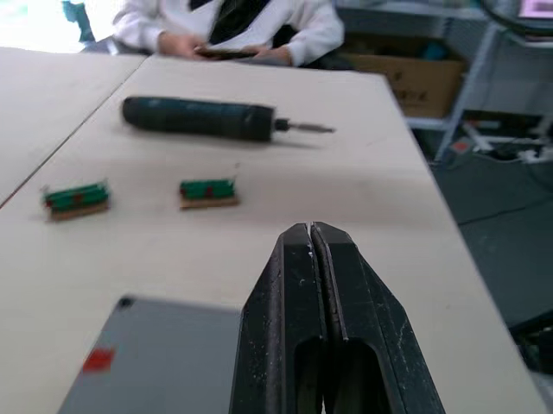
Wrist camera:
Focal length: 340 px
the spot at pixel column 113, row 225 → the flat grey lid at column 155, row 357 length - 16.2 cm
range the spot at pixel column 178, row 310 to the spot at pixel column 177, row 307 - 0.2 cm
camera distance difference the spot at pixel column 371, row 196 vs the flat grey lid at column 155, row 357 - 17.9 cm
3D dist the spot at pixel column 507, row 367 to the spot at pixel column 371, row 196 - 16.9 cm
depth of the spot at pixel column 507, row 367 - 20.5 cm
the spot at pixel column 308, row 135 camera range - 40.1 cm
